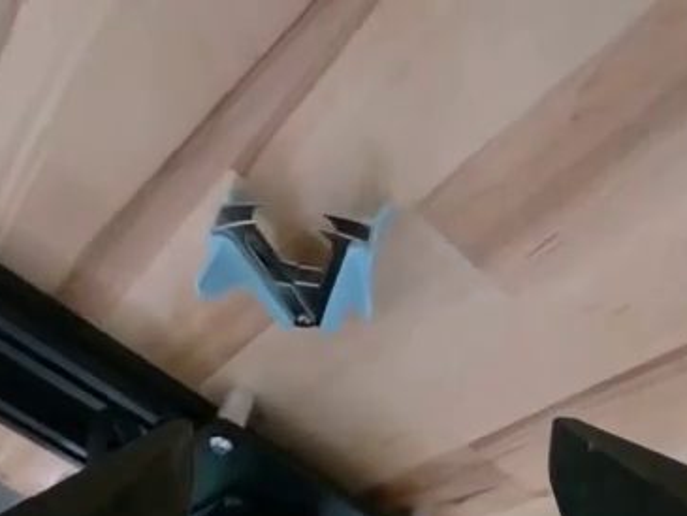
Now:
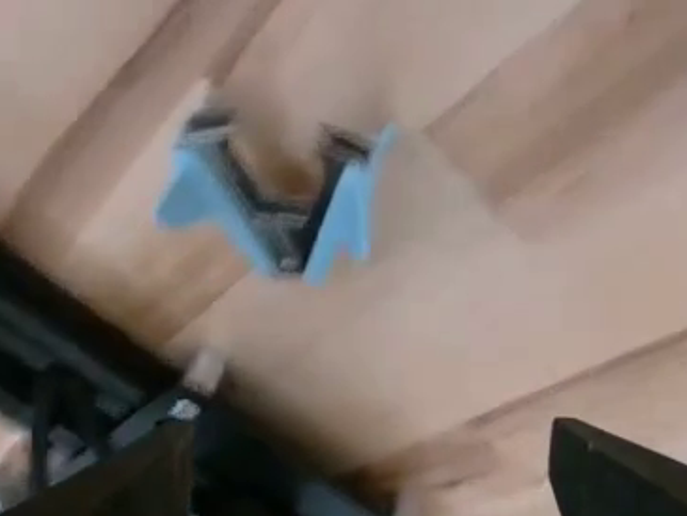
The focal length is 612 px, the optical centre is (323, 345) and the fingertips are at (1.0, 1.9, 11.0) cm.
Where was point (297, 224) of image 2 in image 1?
[311, 289]
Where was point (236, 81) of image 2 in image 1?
[258, 172]
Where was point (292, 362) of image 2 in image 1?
[313, 397]
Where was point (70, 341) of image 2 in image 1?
[121, 385]
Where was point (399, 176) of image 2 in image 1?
[396, 245]
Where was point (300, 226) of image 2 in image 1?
[313, 291]
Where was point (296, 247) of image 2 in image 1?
[311, 307]
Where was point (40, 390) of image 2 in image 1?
[95, 428]
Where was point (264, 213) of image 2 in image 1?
[282, 282]
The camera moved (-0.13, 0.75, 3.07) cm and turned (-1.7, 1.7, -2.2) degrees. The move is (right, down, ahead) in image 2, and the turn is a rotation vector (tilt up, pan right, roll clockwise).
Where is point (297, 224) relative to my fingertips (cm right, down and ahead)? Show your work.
In image 1: (311, 289)
Lens distortion: small
Corrected for the turn = (311, 289) rotated by (1.7, -1.7, 2.2) degrees = (295, 270)
Shift in y = 270 - 224 = 46 px
Pixels from centre = 270 - 345 = -75 px
Depth = (focal length * move down - pixels from centre * move ahead) / shift = (612 * 0.75 - (-75) * 3.07) / 46 = (459 - (-230.25)) / 46 = 689.25 / 46 = 15.0 cm
Right of the camera = (x - centre x) * depth / focal length = (297 - 323) * 15.0 / 612 = -0.6 cm
Down from the camera = (y - centre y) * depth / focal length = (224 - 345) * 15.0 / 612 = -3.0 cm
From the fingertips = (right, down, depth) - fingertips = (-0.6, -3.0, 15.0) - (1.0, 1.9, 11.0) = (-1.6, -4.9, 4.0) cm
Would the fingertips close on that exact spot? no
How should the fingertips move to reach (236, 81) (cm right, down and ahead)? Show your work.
In image 1: (258, 172)
Lens distortion: small
Corrected for the turn = (258, 172) rotated by (1.7, -1.7, 2.2) degrees = (246, 149)
Shift in y = 149 - 81 = 68 px
Pixels from centre = 149 - 345 = -196 px
Depth = (focal length * move down - pixels from centre * move ahead) / shift = (612 * 0.75 - (-196) * 3.07) / 68 = (459 - (-601.72)) / 68 = 1060.72 / 68 = 15.6 cm
Right of the camera = (x - centre x) * depth / focal length = (236 - 323) * 15.6 / 612 = -2.2 cm
Down from the camera = (y - centre y) * depth / focal length = (81 - 345) * 15.6 / 612 = -6.7 cm
From the fingertips = (right, down, depth) - fingertips = (-2.2, -6.7, 15.6) - (1.0, 1.9, 11.0) = (-3.2, -8.6, 4.6) cm
Would the fingertips close on that exact spot? no
